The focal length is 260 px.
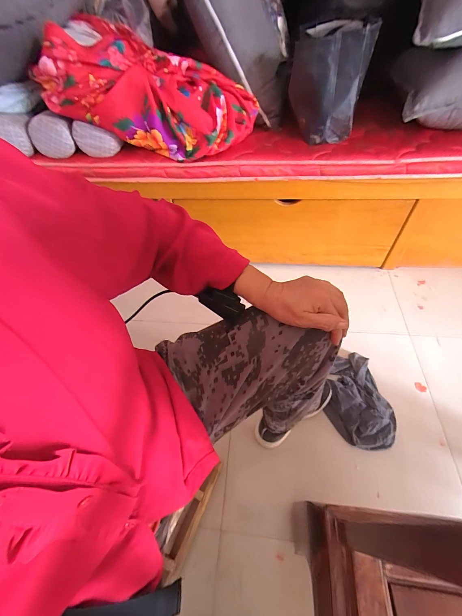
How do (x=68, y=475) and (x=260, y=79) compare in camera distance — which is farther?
(x=260, y=79)

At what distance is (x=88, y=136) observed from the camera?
861mm

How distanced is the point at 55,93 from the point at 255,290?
0.876 m

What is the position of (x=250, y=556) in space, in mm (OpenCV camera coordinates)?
(46, 600, 637)

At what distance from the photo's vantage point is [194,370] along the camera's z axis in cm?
43.5

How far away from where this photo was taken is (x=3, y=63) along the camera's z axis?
0.745 metres

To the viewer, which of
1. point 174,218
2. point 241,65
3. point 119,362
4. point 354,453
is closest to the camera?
point 119,362

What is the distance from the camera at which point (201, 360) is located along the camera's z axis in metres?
0.434

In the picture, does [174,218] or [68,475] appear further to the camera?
[174,218]

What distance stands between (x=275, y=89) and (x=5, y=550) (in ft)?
4.087

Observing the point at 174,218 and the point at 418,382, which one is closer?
the point at 174,218

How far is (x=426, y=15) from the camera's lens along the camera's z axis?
2.528 feet

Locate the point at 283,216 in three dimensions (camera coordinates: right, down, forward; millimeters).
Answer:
(200, -347, 1007)

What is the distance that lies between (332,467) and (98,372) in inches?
28.82

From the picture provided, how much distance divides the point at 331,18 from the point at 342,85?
0.325 m

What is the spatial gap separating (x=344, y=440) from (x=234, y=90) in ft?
3.705

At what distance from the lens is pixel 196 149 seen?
83.1 cm

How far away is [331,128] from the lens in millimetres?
868

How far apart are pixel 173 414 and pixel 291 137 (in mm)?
973

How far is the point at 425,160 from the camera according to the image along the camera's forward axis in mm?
815

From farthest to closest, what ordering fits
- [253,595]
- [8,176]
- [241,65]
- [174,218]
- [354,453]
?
1. [241,65]
2. [354,453]
3. [253,595]
4. [174,218]
5. [8,176]

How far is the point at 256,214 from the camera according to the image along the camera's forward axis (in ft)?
3.320

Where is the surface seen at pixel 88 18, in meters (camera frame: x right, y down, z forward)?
(-0.463, -0.941, 0.860)
